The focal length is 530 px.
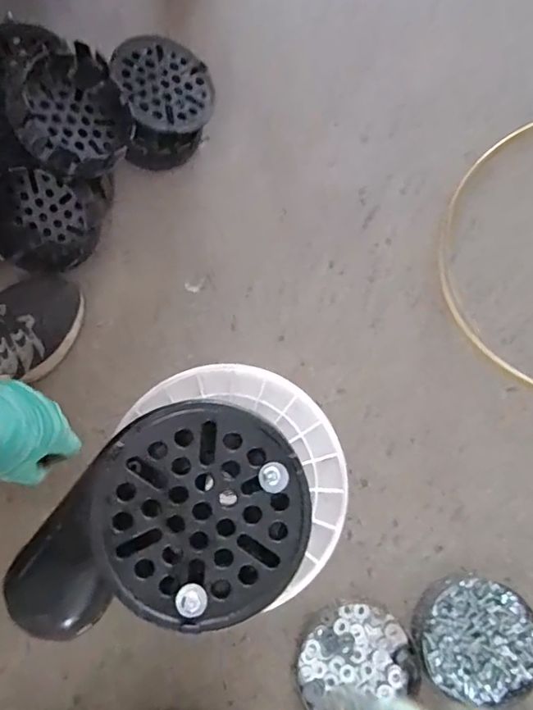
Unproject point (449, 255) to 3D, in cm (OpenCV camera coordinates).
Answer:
(24.1, -13.1, 70.4)

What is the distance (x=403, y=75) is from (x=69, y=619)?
0.751 metres

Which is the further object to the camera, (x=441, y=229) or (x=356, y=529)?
(x=441, y=229)

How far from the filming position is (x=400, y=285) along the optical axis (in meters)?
0.700

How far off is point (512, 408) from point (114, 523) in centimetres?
51.7

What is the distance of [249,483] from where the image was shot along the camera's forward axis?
0.341 m

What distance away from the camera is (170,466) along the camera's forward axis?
0.342 meters

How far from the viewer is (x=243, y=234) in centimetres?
70.0

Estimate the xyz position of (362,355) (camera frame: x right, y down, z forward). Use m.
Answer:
(0.121, 0.001, 0.678)

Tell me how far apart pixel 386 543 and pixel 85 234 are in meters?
0.519

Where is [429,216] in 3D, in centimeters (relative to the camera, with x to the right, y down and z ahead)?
(21.7, -18.5, 71.4)

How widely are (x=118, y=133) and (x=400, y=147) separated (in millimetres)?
373

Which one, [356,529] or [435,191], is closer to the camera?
[356,529]

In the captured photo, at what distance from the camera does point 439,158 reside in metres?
0.726

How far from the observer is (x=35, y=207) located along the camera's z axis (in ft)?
2.109

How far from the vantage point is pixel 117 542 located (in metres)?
0.330

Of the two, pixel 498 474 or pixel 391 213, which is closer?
pixel 498 474

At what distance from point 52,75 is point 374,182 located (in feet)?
1.366

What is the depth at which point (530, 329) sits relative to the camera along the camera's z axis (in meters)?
0.692

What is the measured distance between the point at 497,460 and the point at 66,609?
0.504m

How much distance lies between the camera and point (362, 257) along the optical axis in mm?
702
